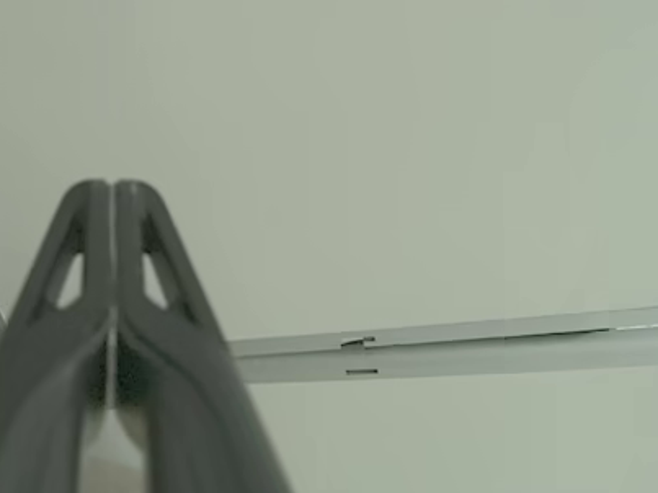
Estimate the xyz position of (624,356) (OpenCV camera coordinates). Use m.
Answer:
(0.283, 0.105, 0.920)

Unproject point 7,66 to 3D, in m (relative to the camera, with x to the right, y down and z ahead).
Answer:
(-0.281, -0.162, 0.667)

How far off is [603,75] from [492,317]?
27.8 cm

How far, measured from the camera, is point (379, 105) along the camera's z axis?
714 mm

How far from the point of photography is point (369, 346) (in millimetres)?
919

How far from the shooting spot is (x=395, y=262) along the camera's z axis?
0.834 m

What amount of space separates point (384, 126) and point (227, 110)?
135 mm

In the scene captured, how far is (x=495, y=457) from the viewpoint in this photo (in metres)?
1.029

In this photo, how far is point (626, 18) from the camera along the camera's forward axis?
2.194 feet

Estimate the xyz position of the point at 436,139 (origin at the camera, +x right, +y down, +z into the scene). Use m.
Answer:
(0.090, -0.095, 0.739)

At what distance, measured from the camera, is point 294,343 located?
907 millimetres

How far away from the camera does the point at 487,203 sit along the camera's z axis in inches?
30.95

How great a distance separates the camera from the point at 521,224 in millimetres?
805

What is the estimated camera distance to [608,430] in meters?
0.992

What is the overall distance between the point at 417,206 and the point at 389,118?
10.1 cm

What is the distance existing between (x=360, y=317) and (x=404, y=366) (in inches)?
3.55

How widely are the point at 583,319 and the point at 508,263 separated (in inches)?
4.04
